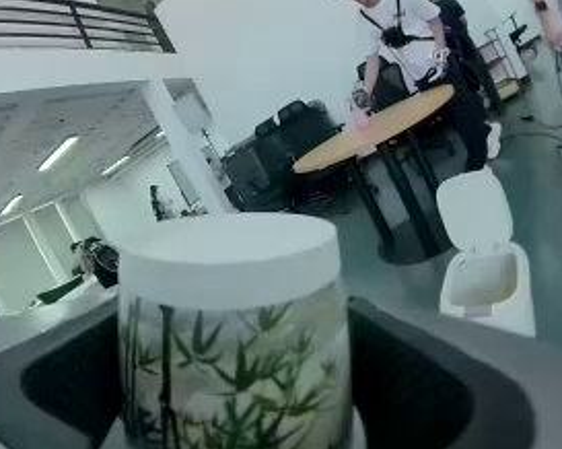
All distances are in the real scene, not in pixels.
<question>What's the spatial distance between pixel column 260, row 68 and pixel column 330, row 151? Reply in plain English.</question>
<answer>2.57 m</answer>
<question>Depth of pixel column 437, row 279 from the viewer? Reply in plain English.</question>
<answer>It's 1.43 m away.</answer>
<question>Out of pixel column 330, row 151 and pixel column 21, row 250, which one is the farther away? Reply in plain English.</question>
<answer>Pixel column 21, row 250 is further.</answer>
